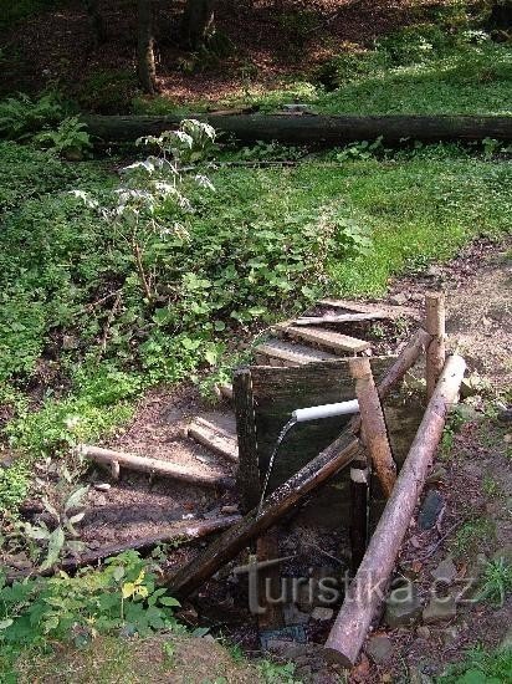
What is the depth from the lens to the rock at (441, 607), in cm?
432.8
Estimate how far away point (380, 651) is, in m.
4.215
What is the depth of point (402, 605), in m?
4.379
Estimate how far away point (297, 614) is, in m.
6.234
